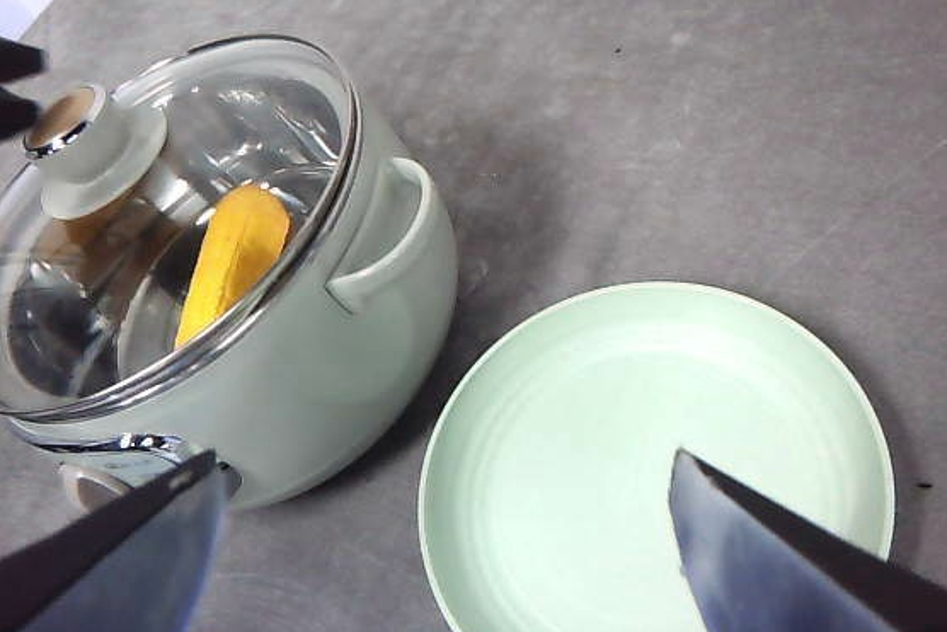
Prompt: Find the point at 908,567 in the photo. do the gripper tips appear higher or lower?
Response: In the photo, the gripper tips appear higher than the point at 908,567.

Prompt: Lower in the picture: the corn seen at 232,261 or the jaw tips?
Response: In the picture, the jaw tips appear lower than the corn seen at 232,261.

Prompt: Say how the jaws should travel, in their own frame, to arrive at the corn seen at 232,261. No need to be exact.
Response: You'd move 12 centimetres left, 5 centimetres down and 30 centimetres forward.

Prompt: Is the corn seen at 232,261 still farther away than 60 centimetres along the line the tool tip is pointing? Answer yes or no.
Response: no

